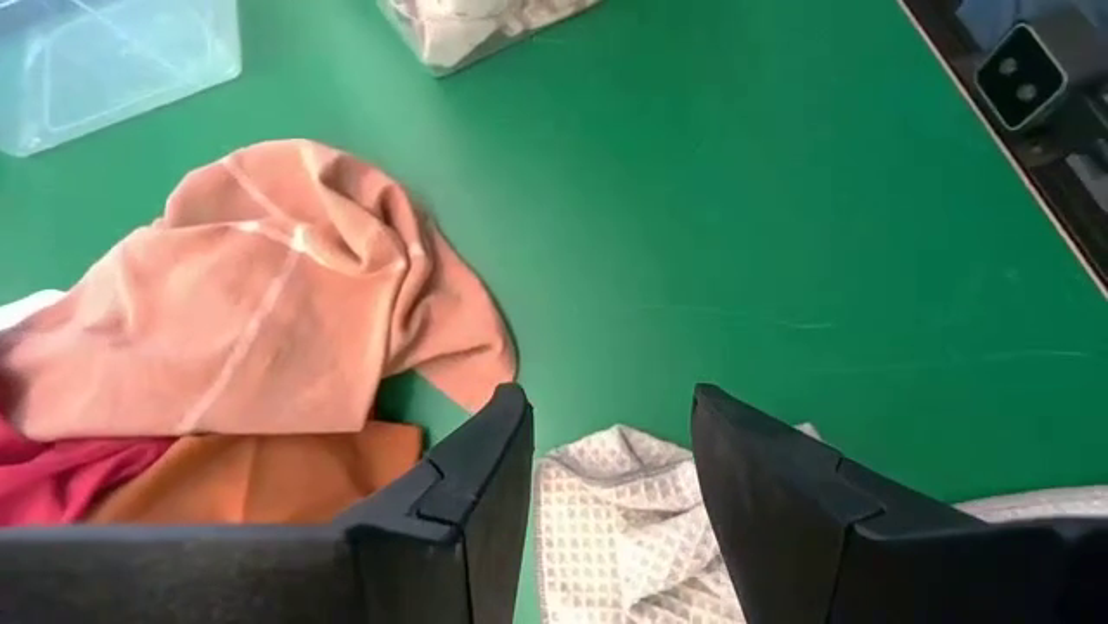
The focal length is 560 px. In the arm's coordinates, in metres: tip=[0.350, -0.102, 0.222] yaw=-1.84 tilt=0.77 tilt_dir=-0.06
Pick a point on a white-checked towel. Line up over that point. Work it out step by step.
White-checked towel: pixel (596, 494)
Spot straight below the gripper: (658, 503)
Error right in the picture ≈ -0.031 m
Error up in the picture ≈ 0.005 m
Picture right, in the arm's axes = (cos(yaw), sin(yaw)) = (cos(-1.84), sin(-1.84)) = (-0.266, -0.964)
Picture up, in the arm's axes = (-sin(yaw), cos(yaw)) = (0.964, -0.266)
Move = error right × picture right + error up × picture up = -0.031 × (-0.266, -0.964) + 0.005 × (0.964, -0.266) = (0.013, 0.029) m
New position = tip + move = (0.350, -0.102) + (0.013, 0.029) = (0.363, -0.073) m
Distance to move = √(0.013² + 0.029²) = 0.032 m
Lined up before moving (within 0.02 m)? 0.032 ≥ 0.02, so no
